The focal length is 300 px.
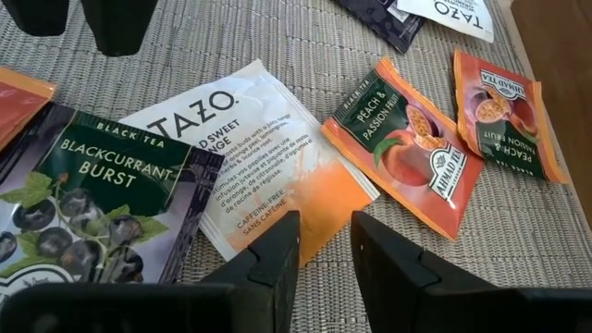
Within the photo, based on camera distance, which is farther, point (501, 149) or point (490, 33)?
point (490, 33)

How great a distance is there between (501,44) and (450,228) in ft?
0.485

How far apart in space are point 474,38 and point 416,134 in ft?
0.341

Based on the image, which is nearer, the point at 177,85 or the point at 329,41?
the point at 177,85

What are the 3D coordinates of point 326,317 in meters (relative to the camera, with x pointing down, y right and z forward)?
(0.051, 0.009, 0.102)

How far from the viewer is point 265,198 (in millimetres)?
109

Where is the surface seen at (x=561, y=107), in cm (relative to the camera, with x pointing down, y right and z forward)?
(-3.9, 16.8, 18.9)

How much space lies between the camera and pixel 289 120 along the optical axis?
4.89 inches

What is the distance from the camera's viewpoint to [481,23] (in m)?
0.184

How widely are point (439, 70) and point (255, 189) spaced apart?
0.129 m

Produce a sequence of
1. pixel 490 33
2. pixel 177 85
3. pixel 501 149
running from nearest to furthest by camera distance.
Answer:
pixel 177 85 → pixel 501 149 → pixel 490 33

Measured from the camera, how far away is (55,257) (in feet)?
0.275

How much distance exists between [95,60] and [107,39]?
45mm

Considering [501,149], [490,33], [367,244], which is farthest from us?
[490,33]

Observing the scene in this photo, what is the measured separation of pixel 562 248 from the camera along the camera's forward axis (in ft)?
0.476

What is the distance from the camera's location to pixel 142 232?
0.301 feet

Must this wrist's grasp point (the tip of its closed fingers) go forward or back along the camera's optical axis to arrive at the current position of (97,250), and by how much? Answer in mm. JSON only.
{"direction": "back", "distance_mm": 22}

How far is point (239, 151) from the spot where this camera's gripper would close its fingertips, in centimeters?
4.2

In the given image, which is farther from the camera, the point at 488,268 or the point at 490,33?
the point at 490,33

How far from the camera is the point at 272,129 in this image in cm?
12.1

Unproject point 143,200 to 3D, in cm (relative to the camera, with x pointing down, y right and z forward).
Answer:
(1.0, -4.9, 9.5)

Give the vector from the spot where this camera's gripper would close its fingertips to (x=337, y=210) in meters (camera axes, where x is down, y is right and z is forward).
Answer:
(-0.003, 0.004, 0.004)

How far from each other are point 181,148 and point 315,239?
0.188 feet

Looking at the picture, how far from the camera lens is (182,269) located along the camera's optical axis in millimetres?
94

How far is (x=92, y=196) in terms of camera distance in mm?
92

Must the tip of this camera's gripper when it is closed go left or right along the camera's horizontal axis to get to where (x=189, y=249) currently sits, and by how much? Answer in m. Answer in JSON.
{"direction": "left", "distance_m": 0.045}

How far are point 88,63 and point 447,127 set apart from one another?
15.9 centimetres
